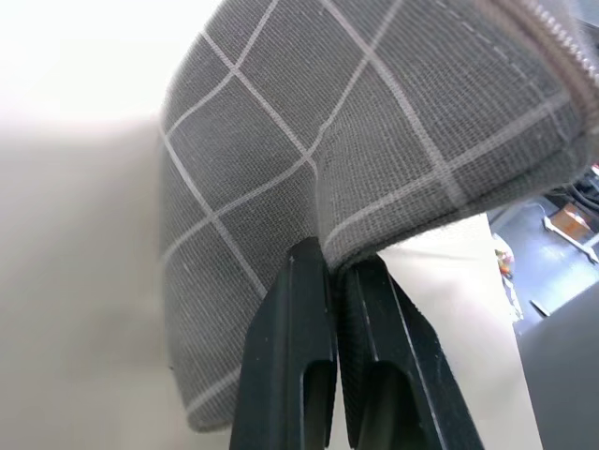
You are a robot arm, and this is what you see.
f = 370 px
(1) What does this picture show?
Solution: A black gripper is pinching a grey pouch with a pale checked pattern and a zipper above a white surface.
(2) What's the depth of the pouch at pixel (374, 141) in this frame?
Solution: Approx. 7.7 cm
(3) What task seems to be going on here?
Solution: A gripper seems to be picking up or moving a fabric pouch over a white table.
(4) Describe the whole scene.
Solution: A black two-fingered gripper reaches up from the bottom of the view and pinches a grey fabric pouch with pale crossing lines and a zipper along its upper right edge. Behind it is a plain white tabletop. Past the table's edge on the right, a grey floor with some blurry clutter can be seen.
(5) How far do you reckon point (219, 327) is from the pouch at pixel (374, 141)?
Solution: Approx. 5.9 cm
